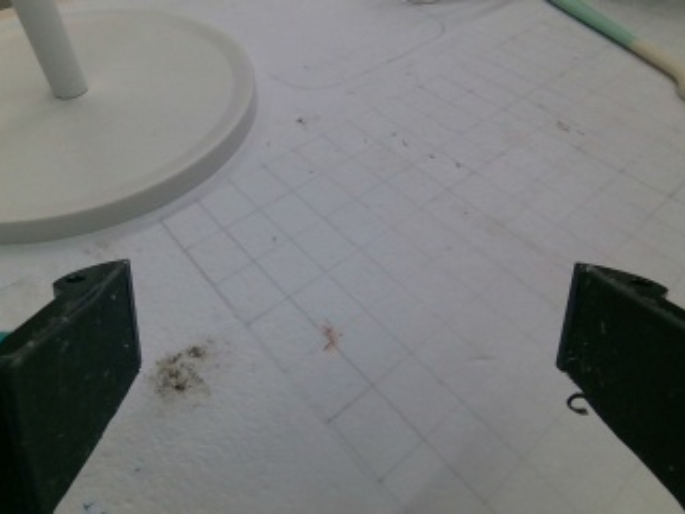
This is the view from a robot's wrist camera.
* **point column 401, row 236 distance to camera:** 207 millimetres
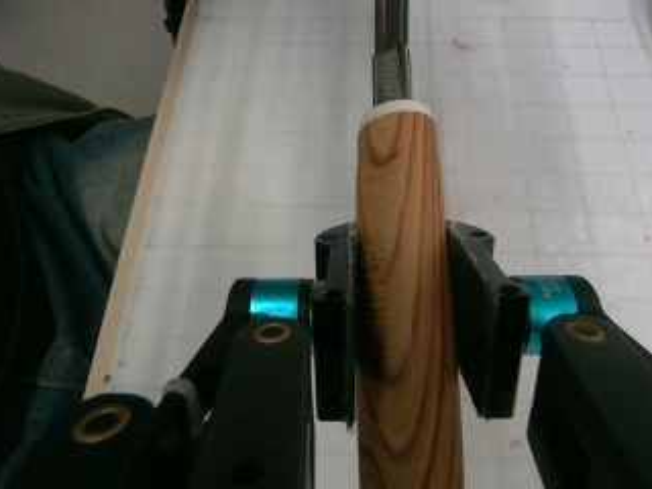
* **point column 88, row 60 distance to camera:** 1137 millimetres
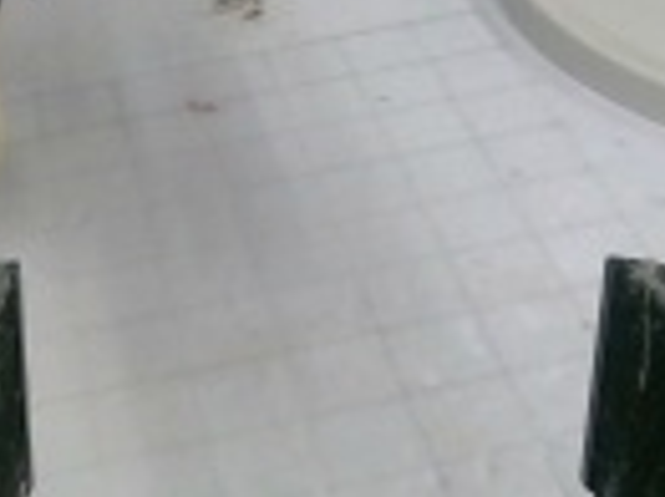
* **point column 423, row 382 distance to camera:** 257 millimetres
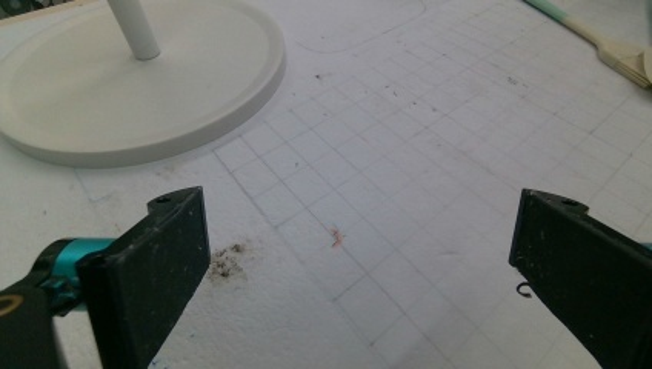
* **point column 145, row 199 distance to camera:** 182 millimetres
